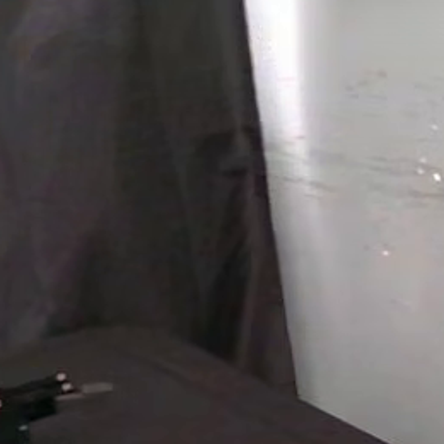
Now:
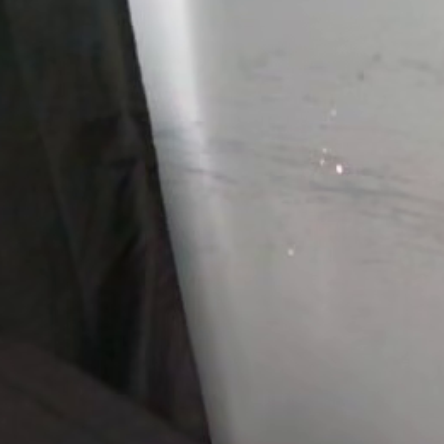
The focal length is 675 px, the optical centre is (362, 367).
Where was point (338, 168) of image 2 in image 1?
[436, 176]
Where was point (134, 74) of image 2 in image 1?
[249, 93]
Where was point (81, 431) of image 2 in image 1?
[224, 402]
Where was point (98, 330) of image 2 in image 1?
[209, 323]
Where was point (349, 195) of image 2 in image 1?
out of view
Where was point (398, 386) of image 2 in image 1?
out of view
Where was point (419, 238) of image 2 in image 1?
out of view
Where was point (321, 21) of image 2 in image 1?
[426, 46]
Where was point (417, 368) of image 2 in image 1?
out of view
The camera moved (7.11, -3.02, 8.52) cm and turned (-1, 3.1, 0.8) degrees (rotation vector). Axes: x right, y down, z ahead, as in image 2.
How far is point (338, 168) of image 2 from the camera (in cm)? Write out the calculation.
In image 1: (436, 176)
Lens distortion: small
Without the rotation = (436, 176) rotated by (1, -3.1, -0.8) degrees = (397, 163)
Shift in x = 397 - 338 = 59 px
Pixels from centre = 397 - 362 = 35 px
Depth = (focal length * move right - pixels from centre * move ahead) / shift = (675 * 7.11 - 35 * 8.52) / 59 = (4799.25 - 298.2) / 59 = 4501.05 / 59 = 76.3 cm
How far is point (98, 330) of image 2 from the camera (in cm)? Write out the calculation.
In image 1: (209, 323)
Lens distortion: small
Without the rotation = (209, 323) rotated by (1, -3.1, -0.8) degrees = (169, 313)
Shift in x = 169 - 98 = 71 px
Pixels from centre = 169 - 362 = -193 px
Depth = (focal length * move right - pixels from centre * move ahead) / shift = (675 * 7.11 - (-193) * 8.52) / 71 = (4799.25 - (-1644.36)) / 71 = 6443.61 / 71 = 90.8 cm
